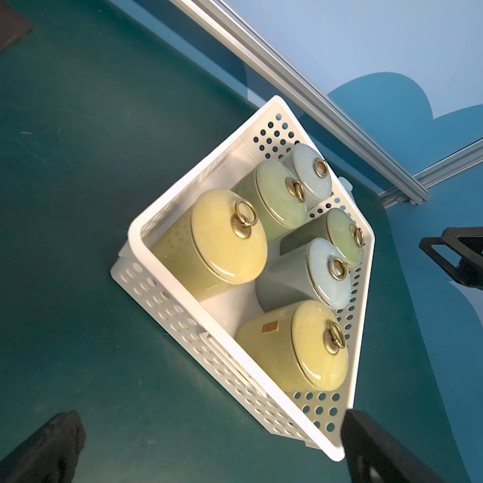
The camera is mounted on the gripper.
In the camera view, is neither 'the gripper is right of the green canister @ <271, 186>' nor 'the green canister @ <271, 186> is left of the gripper' false?
no
In the camera's view, shifting the gripper which way, left or right, would narrow the sideways gap to the green canister @ <271, 186>?
right
